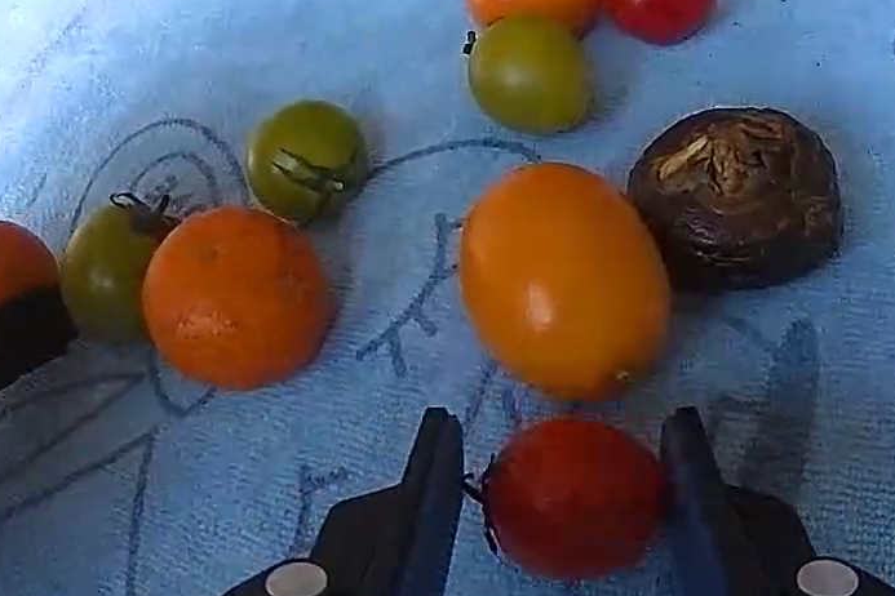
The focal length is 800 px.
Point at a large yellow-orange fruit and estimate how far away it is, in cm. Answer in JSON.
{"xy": [565, 281], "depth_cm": 12.7}
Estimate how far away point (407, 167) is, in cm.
19.4
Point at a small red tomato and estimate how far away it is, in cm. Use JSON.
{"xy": [574, 497], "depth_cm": 10.8}
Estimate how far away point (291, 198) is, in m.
0.177
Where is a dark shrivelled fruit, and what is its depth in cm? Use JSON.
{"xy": [739, 198], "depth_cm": 13.9}
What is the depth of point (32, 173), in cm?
23.2
